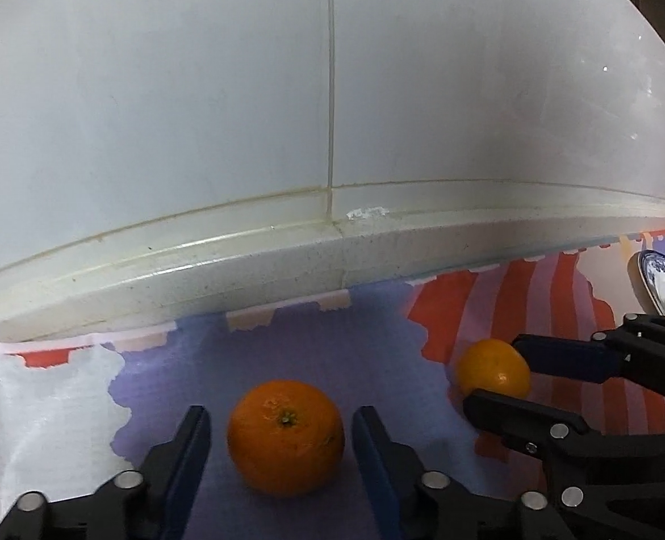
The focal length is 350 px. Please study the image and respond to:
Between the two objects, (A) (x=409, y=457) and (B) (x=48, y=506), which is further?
(A) (x=409, y=457)

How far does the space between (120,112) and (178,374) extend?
4.51 inches

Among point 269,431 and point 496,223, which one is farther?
point 496,223

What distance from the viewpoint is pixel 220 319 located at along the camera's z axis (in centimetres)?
15.9

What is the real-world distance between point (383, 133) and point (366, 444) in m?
0.13

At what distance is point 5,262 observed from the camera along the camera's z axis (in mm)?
112

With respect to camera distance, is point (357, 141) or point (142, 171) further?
point (357, 141)

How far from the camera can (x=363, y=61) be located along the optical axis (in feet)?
0.42

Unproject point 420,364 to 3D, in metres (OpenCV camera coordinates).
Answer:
(0.042, 0.043, 0.157)

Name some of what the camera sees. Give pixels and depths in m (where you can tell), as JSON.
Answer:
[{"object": "white tiled wall", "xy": [172, 110], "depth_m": 0.114}, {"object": "pale counter ledge", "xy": [229, 263], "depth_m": 0.149}, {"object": "plate", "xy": [655, 275]}]

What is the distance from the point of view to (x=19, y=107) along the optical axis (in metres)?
0.08

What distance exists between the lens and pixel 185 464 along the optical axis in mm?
75

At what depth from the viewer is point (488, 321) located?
7.20 inches

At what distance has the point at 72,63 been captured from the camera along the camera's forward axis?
8.4 cm

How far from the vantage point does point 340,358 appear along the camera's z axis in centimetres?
15.5

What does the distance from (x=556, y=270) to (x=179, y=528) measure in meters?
0.27

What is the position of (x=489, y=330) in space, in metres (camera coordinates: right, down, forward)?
(0.088, 0.030, 0.178)

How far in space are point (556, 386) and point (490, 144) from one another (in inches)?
5.31
